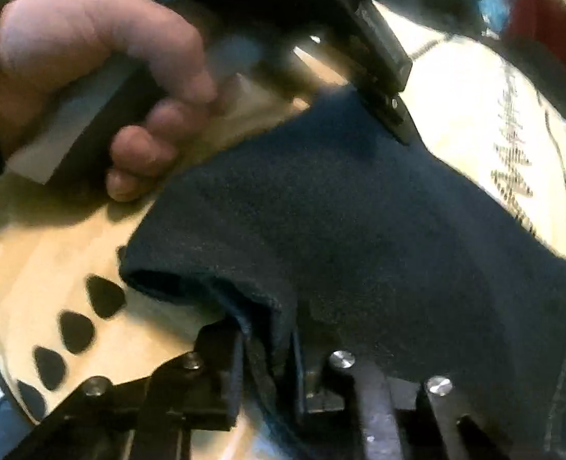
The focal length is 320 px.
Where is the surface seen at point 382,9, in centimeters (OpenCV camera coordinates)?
(25.0, -53.1, 61.0)

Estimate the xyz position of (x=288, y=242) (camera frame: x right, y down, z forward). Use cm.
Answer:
(0.2, 0.5, 12.9)

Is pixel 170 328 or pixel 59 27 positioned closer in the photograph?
pixel 59 27

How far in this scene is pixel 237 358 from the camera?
88mm

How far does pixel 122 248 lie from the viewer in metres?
0.135

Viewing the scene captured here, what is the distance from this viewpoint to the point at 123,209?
0.480 ft

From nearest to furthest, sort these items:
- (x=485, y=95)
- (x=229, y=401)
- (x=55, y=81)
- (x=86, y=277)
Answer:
(x=229, y=401) → (x=55, y=81) → (x=86, y=277) → (x=485, y=95)

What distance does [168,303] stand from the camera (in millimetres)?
126

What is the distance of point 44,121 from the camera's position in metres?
0.105

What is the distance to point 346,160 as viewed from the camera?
0.150 m

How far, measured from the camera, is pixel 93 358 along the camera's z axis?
0.106m

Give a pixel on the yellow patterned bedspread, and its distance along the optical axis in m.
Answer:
[26,286], 0.112 m

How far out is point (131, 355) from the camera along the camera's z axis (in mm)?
111

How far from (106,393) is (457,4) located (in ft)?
3.239

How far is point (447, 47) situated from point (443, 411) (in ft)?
2.486

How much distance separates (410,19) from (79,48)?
2.734ft

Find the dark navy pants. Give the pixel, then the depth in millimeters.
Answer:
(371,225), 143 millimeters

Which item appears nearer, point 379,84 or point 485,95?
point 379,84
